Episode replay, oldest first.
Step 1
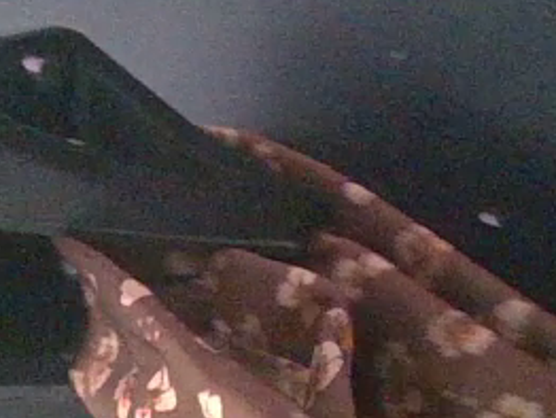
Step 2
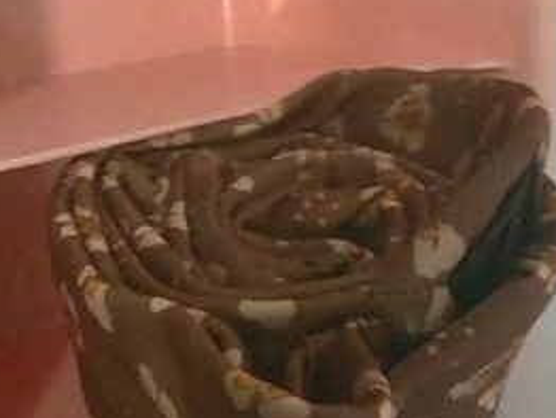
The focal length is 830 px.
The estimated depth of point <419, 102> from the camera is 12.3 centimetres.
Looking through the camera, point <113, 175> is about 11.9 centimetres away.
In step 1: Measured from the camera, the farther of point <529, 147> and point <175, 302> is point <175, 302>.
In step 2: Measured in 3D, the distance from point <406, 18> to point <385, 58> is 0.9 centimetres.
